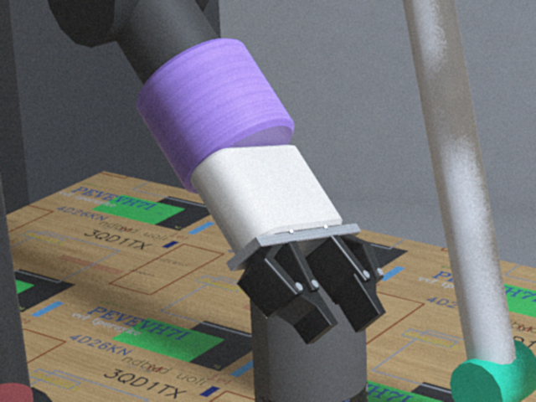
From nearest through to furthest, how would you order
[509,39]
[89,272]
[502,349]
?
[502,349], [89,272], [509,39]

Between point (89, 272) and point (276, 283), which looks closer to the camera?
point (276, 283)

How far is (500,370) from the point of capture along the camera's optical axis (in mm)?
1332

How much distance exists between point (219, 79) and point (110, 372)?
0.811 metres

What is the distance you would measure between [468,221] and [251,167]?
46.3cm

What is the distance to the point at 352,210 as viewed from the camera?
430.3 centimetres

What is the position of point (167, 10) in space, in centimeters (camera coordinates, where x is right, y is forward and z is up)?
(-5.6, 91.4, 10.5)

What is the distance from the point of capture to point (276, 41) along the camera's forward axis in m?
4.285

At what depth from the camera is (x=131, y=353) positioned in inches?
66.64

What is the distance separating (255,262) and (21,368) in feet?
1.196

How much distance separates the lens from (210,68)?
2.924 feet

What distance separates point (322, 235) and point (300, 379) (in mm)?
359

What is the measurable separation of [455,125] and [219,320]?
1.764ft

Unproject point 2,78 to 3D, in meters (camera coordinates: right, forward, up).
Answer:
(-0.360, 2.243, 0.166)

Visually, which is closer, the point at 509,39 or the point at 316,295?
the point at 316,295

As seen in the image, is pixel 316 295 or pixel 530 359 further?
pixel 530 359

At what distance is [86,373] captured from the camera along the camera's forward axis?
5.428 feet

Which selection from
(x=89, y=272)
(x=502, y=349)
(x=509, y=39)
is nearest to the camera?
(x=502, y=349)

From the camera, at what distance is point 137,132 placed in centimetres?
245.3

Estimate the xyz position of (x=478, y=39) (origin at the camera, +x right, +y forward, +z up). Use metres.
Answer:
(0.523, 4.105, 0.400)

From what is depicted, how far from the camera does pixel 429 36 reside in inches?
50.32

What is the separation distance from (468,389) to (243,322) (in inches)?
17.61

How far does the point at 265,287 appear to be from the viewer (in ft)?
2.778
